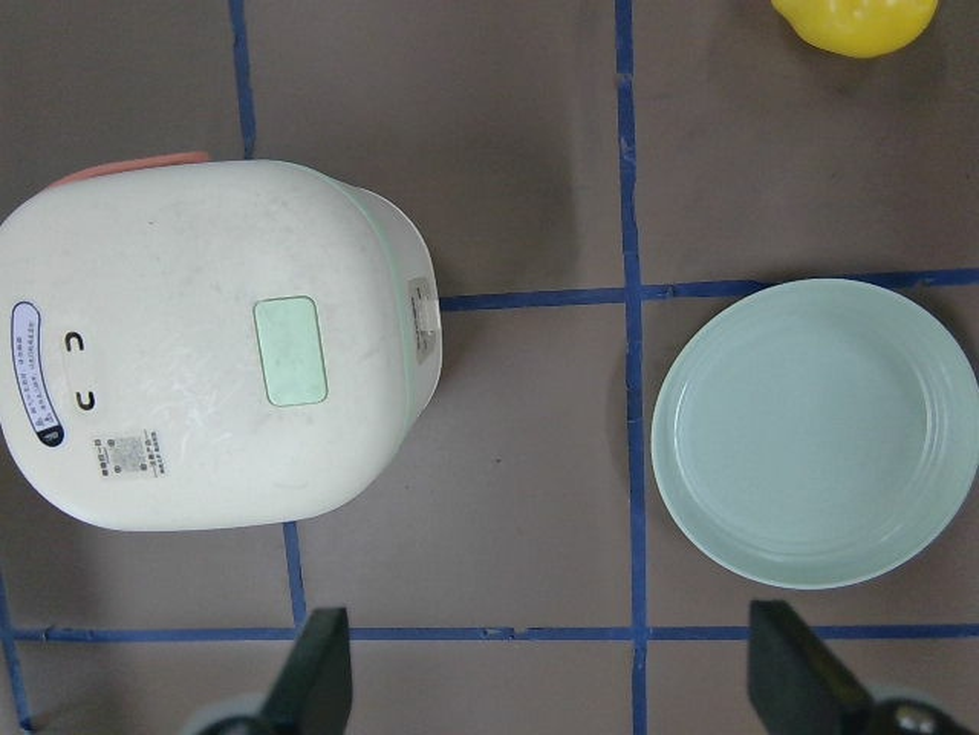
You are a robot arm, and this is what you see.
**To get the plate near (817, 412) to the pepper near (861, 29), which way does it have to go in the frame: down or up?**
up

**To line up with the pepper near (861, 29), does the gripper go right or left?**
right

**Should the gripper move right or left so that it ends up farther from the plate near (817, 412)?**
left

